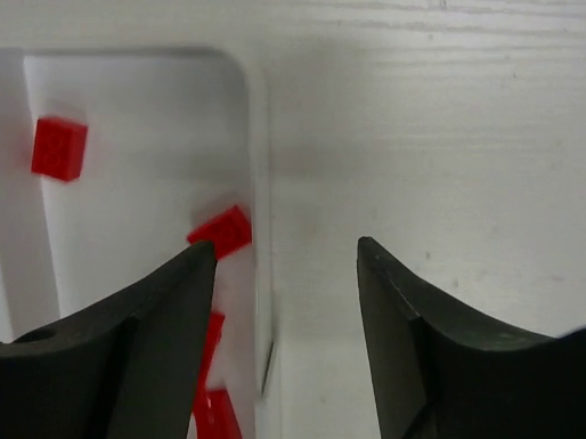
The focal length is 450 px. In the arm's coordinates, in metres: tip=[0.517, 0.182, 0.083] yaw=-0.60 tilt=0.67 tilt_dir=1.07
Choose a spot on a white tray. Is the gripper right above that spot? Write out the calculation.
White tray: at (33, 246)
Where the gripper would land: (296, 213)
Offset right in the image ≈ -0.119 m
Offset up in the image ≈ -0.016 m
Image right, in the arm's axes = (cos(yaw), sin(yaw)) = (cos(-0.60), sin(-0.60)) = (0.825, -0.565)
Image up, in the arm's axes = (-sin(yaw), cos(yaw)) = (0.565, 0.825)
Move = offset right * image right + offset up * image up = -0.119 * (0.825, -0.565) + (-0.016) * (0.565, 0.825) = (-0.107, 0.054) m
Target = tip + move = (0.517, 0.182) + (-0.107, 0.054) = (0.410, 0.236) m
Length of the move = sqrt((-0.107)^2 + 0.054^2) = 0.120 m
Lined up (within 0.02 m)? 0.120 >= 0.02, so no
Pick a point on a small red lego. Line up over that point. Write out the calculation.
Small red lego: at (59, 149)
Where the gripper would land: (296, 213)
Offset right in the image ≈ -0.093 m
Offset up in the image ≈ 0.030 m
Image right, in the arm's axes = (cos(yaw), sin(yaw)) = (cos(-0.60), sin(-0.60)) = (0.825, -0.565)
Image up, in the arm's axes = (-sin(yaw), cos(yaw)) = (0.565, 0.825)
Move = offset right * image right + offset up * image up = -0.093 * (0.825, -0.565) + 0.030 * (0.565, 0.825) = (-0.060, 0.077) m
Target = tip + move = (0.517, 0.182) + (-0.060, 0.077) = (0.457, 0.259) m
Length of the move = sqrt((-0.060)^2 + 0.077^2) = 0.098 m
Lined up already (within 0.02 m)? 0.098 >= 0.02, so no
